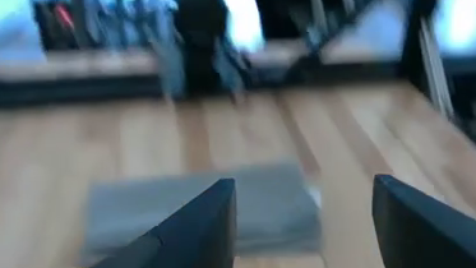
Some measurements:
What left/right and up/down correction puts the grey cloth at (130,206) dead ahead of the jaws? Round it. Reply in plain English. For the TCP to aim directly at the grey cloth at (130,206), the required in-plane correction is 15 centimeters to the left and 17 centimeters down.
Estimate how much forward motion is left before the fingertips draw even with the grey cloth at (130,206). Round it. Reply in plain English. Counting only the direction the gripper points, the grey cloth at (130,206) is ahead of the jaw tips by 27 centimeters.
